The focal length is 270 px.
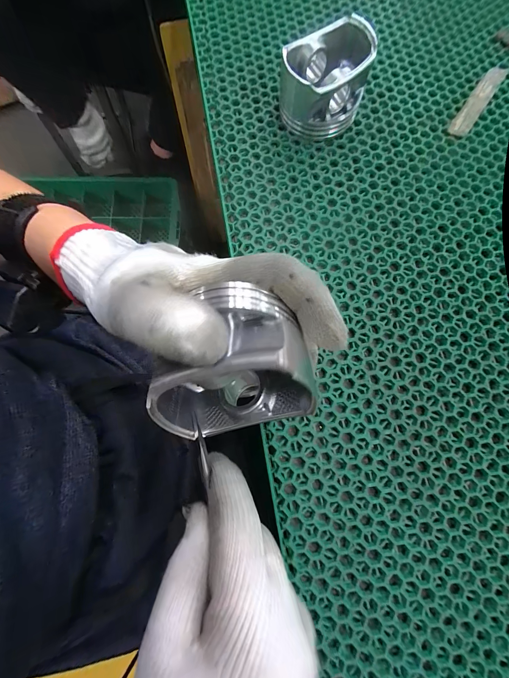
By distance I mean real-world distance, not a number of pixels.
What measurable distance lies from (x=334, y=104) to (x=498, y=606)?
41.3 centimetres

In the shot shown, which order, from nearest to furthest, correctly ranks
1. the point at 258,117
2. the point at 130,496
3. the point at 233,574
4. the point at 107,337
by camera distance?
the point at 233,574
the point at 130,496
the point at 258,117
the point at 107,337

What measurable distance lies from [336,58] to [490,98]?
0.535 feet

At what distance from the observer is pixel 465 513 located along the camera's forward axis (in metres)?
0.20

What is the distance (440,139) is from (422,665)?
1.411 ft

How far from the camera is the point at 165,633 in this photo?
0.10 m

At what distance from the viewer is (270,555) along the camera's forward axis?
12.4 centimetres

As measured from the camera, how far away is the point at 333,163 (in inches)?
10.66

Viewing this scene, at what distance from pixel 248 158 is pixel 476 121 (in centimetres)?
22.4

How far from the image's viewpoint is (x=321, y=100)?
24.9 cm

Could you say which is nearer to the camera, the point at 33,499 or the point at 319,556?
the point at 33,499

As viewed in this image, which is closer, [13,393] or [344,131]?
[13,393]

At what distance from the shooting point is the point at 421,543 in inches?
7.65

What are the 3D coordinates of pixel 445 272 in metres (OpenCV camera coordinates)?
(0.166, -0.057, 0.246)

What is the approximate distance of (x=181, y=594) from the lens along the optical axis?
107mm

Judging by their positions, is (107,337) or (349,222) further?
(107,337)

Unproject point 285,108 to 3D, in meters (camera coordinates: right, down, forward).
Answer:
(0.030, -0.224, 0.276)

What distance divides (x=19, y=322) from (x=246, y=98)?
29.4cm

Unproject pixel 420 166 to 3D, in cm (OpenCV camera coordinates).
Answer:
(15.6, -16.2, 26.9)

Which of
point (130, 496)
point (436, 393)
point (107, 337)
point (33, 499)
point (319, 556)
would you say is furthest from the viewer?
point (107, 337)

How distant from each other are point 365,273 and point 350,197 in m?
0.08

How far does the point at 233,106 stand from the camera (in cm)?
28.0

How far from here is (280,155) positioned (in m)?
0.27
